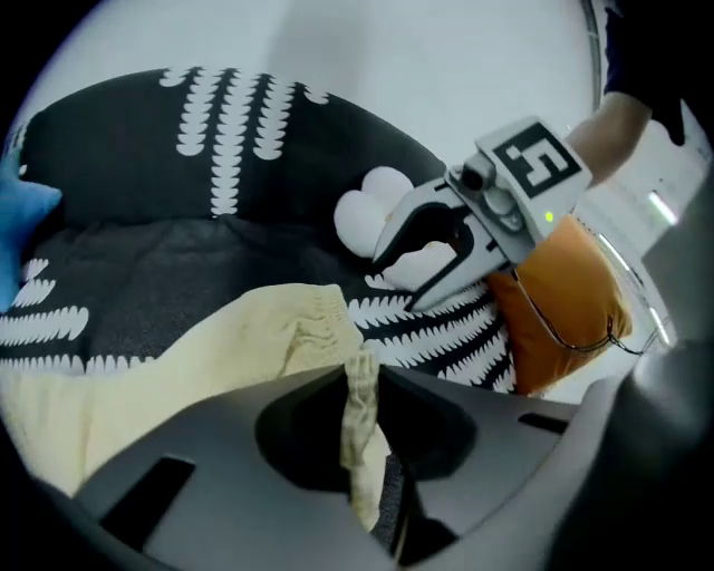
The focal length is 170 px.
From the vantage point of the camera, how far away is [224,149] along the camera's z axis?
18.7 cm

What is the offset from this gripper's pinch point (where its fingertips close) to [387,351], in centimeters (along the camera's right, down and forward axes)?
(2.5, 2.7, 8.0)

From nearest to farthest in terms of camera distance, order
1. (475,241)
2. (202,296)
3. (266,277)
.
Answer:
1. (475,241)
2. (202,296)
3. (266,277)

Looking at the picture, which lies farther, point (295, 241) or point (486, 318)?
point (486, 318)

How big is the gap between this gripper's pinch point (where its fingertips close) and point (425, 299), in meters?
0.068

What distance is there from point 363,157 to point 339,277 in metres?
0.272

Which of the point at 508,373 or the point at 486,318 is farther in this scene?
the point at 486,318

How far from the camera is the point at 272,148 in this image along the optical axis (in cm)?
22.6

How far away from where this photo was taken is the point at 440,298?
0.438 feet

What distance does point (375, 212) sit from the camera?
0.319m

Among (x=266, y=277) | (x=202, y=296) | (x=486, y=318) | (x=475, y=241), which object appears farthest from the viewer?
(x=486, y=318)

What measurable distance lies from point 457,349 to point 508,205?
0.214m

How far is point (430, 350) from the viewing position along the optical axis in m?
0.212

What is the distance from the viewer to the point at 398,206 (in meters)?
0.155

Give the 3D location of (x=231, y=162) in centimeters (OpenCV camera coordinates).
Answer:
(-21.5, -20.4, 20.4)

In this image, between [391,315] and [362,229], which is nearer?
[391,315]

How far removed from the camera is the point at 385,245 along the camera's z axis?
0.156 meters

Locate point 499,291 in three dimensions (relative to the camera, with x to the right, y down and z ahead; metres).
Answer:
(0.291, 0.016, 0.294)

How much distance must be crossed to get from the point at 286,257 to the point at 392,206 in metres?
0.249

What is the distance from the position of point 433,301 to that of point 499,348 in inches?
10.18

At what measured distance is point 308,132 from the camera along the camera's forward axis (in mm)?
237

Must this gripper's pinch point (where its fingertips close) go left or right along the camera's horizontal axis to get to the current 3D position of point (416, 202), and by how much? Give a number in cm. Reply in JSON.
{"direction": "right", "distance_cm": 4.6}

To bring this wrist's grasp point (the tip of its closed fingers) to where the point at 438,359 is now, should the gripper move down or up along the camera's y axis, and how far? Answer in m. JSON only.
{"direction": "down", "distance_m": 0.050}

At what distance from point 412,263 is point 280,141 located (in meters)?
0.318

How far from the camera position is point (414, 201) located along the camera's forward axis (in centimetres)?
14.7

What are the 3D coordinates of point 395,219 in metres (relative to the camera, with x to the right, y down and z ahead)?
(0.034, -0.063, 0.155)

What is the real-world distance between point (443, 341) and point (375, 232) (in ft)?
0.709
